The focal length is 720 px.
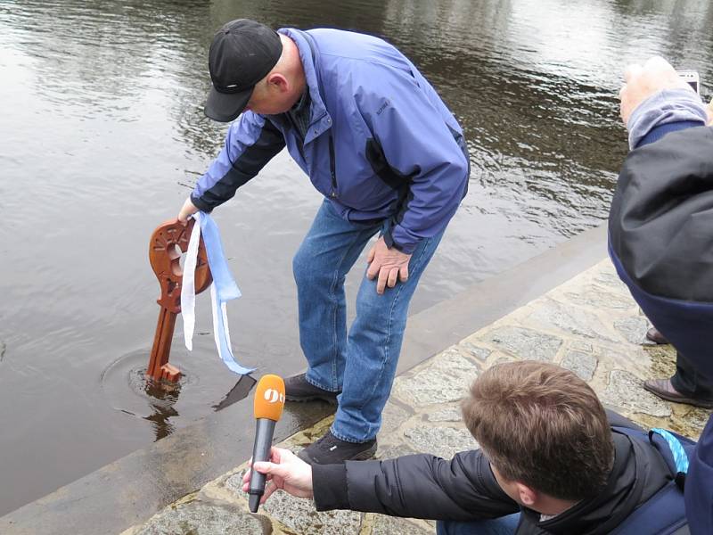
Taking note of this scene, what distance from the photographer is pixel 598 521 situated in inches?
73.8

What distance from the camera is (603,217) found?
9141 millimetres

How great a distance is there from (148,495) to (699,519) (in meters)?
2.36

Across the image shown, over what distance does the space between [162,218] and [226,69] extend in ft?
17.2

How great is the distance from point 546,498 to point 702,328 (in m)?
0.82

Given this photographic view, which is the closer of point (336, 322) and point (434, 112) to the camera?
point (434, 112)

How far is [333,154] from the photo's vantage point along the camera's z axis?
289cm

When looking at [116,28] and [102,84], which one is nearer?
[102,84]

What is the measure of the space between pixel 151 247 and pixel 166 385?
124 cm

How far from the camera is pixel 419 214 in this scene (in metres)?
2.84

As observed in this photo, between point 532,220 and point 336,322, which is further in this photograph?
point 532,220

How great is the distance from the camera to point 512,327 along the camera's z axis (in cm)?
480

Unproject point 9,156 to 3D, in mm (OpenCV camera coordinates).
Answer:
(-4163, -1331, 8609)

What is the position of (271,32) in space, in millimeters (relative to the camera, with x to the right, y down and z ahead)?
(-328, -904, 2764)

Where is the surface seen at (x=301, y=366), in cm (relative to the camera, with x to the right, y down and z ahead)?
(-43, 78, 562)

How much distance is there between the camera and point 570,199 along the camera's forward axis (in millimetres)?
9609

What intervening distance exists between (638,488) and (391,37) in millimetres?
20448

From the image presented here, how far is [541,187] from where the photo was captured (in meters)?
9.88

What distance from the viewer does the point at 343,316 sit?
3713 millimetres

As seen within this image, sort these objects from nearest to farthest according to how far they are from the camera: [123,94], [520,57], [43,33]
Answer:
[123,94] < [43,33] < [520,57]

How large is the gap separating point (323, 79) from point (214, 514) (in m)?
1.84

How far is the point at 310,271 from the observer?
348 centimetres

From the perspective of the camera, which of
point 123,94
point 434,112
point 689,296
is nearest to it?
point 689,296
